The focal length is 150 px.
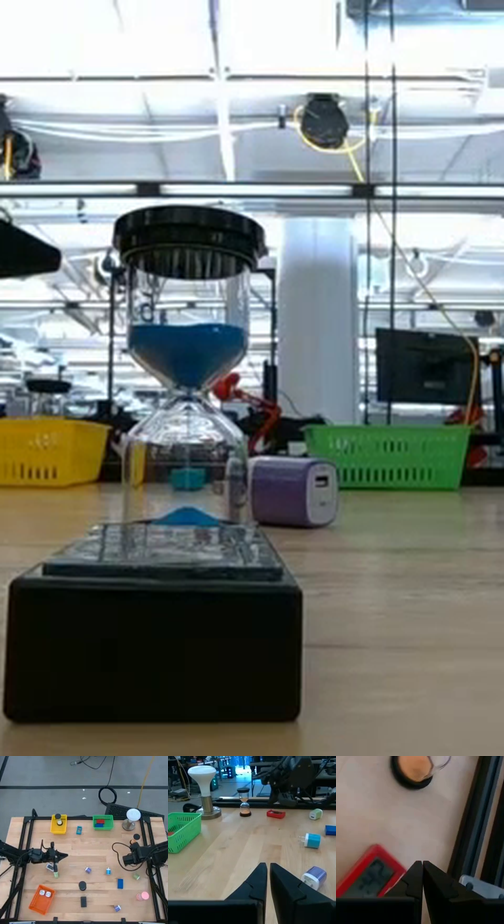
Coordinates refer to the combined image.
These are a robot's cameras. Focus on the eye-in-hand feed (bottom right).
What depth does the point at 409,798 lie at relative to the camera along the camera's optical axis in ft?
0.485

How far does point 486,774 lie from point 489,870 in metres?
0.114

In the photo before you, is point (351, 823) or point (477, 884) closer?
point (351, 823)

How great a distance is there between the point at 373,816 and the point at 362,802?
1.5cm

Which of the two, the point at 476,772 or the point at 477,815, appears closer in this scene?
the point at 477,815

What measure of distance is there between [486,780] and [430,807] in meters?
0.078

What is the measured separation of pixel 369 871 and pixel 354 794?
6.6 centimetres

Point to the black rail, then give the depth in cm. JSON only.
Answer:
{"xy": [501, 821], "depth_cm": 20.3}

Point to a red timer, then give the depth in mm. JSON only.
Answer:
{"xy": [369, 878], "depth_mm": 117}

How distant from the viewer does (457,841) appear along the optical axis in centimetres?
17.4

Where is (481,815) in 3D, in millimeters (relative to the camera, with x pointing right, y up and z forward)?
(69, 28, 179)

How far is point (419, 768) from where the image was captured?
0.138 metres

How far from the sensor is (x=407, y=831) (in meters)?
0.147

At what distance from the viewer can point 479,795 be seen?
17.8cm

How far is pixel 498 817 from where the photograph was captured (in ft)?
0.677

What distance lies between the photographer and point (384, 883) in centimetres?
12.3

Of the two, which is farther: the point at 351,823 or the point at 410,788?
the point at 410,788

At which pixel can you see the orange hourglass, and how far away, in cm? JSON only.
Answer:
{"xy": [416, 769], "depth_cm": 13.7}

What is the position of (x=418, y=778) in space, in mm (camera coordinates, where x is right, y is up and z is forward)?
(-1, 57, 141)

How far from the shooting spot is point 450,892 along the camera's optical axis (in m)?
0.063
